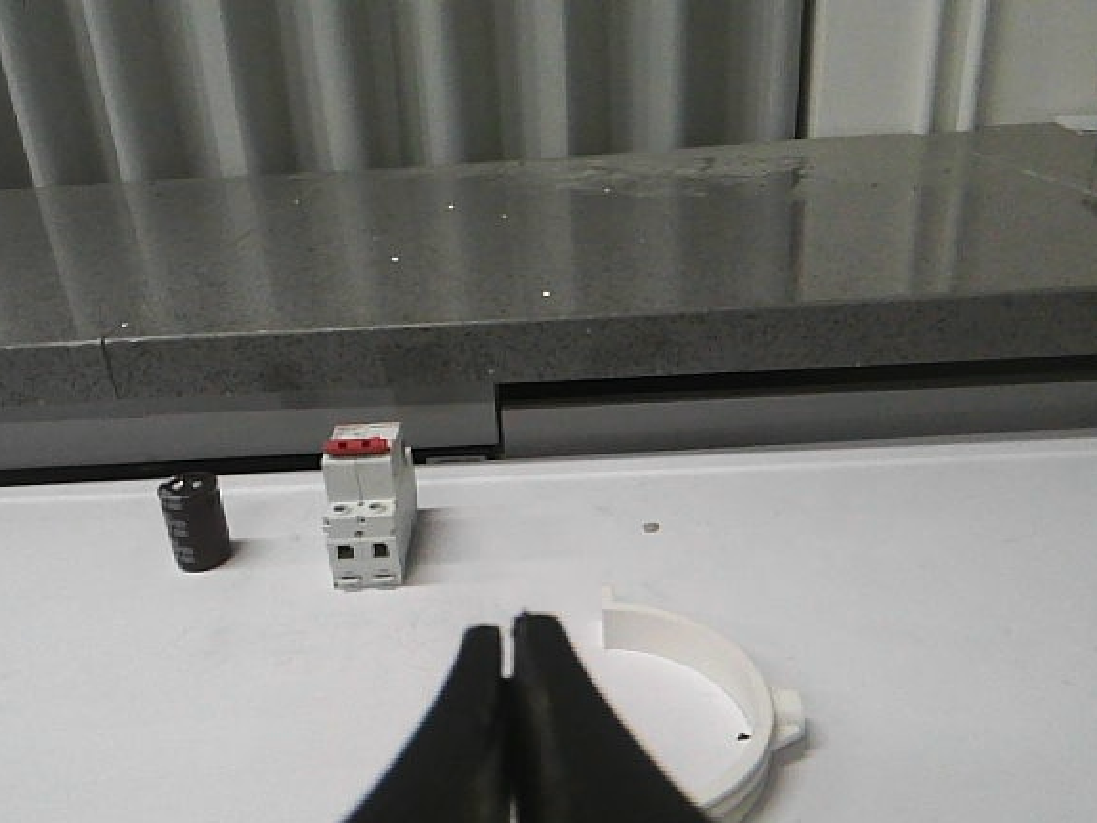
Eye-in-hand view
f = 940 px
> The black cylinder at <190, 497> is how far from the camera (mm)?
It's about 487 mm away.
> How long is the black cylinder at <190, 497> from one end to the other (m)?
Somewhere around 0.053 m.
